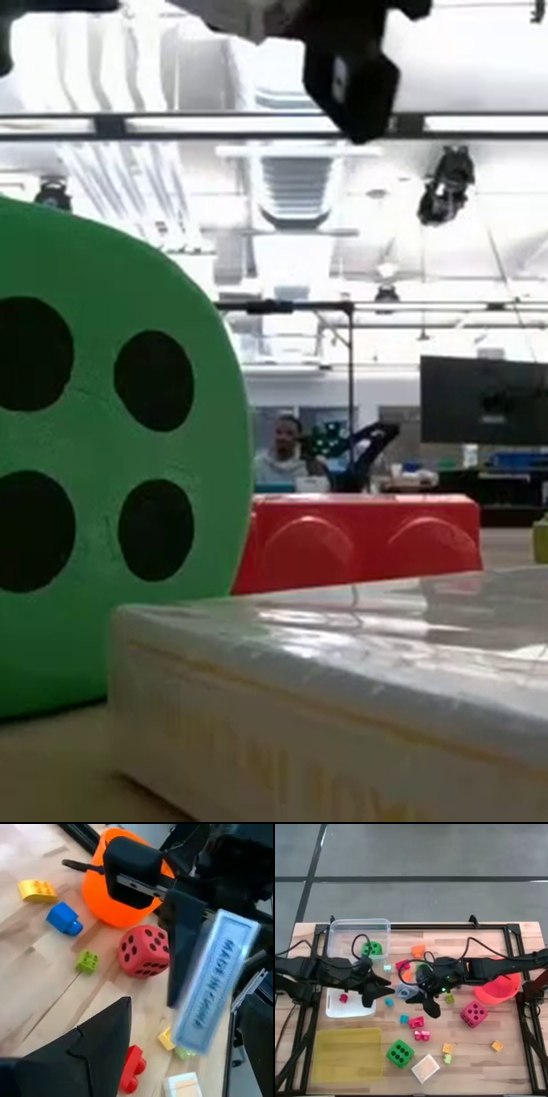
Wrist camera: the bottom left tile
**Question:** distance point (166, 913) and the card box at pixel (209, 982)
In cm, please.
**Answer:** Just about 8.9 cm.

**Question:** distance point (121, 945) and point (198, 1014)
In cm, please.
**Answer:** Just about 39.3 cm.

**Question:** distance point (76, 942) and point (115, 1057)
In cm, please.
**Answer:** Just about 40.3 cm.

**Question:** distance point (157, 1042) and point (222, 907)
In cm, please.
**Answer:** Just about 33.2 cm.

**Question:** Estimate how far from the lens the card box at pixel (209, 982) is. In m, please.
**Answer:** Maybe 0.109 m.

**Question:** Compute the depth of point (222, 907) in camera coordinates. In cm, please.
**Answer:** 17.7 cm from the camera.

